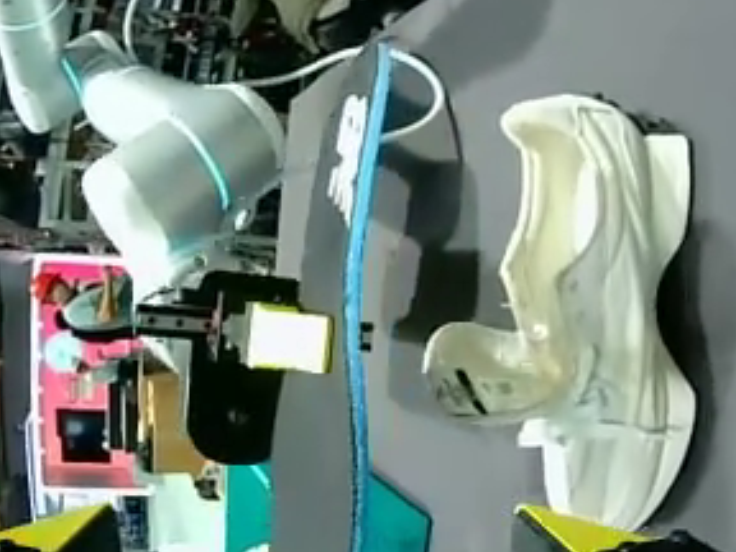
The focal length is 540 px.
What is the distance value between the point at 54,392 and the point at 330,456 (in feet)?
21.45

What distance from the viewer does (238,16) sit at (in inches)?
92.54

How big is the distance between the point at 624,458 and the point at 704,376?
0.07 metres

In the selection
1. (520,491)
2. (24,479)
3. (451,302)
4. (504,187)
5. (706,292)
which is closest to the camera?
(706,292)

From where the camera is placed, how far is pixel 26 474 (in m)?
5.44

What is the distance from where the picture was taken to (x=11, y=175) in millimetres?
2119

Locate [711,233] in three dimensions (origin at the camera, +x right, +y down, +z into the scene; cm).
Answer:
(21.8, -3.1, 29.4)

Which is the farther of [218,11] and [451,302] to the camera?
[218,11]

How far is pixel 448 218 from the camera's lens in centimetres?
56.6

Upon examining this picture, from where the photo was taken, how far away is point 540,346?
308 millimetres

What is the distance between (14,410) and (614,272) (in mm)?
6938

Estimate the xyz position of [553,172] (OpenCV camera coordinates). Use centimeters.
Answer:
(12.1, -6.9, 33.5)

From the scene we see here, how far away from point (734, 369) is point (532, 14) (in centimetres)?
35.9

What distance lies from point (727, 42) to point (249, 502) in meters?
0.86

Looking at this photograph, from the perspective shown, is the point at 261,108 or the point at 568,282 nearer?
the point at 568,282

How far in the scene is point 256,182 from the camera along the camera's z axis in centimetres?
45.6

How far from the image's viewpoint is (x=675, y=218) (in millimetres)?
307

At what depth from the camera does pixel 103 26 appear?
6.886ft

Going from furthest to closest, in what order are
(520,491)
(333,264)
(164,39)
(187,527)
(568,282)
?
(187,527)
(164,39)
(520,491)
(568,282)
(333,264)

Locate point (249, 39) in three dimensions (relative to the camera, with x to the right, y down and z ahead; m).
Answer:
(-0.555, -1.149, 2.395)

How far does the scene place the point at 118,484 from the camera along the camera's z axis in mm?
5815

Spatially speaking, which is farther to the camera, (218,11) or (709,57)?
(218,11)

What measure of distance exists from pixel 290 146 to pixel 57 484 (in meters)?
6.31
